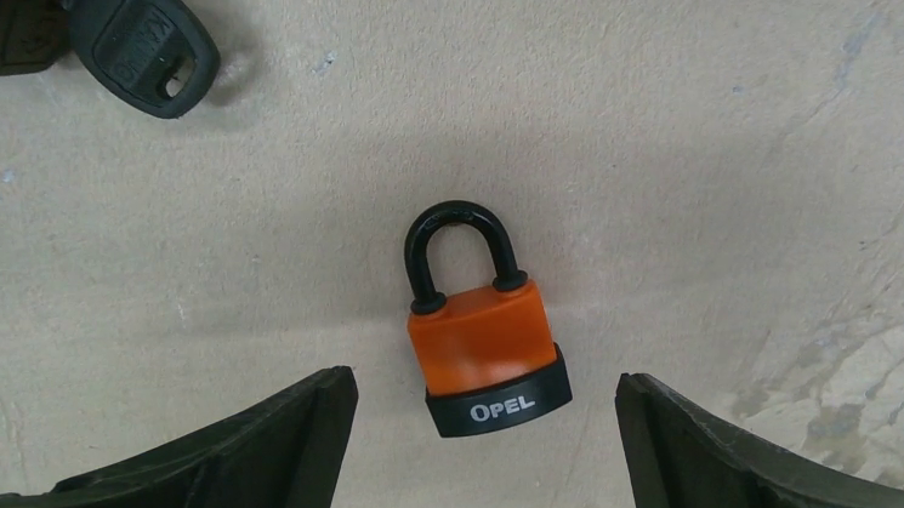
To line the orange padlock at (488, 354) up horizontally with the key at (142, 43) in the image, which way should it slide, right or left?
left

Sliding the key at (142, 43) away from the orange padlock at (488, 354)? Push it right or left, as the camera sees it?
left

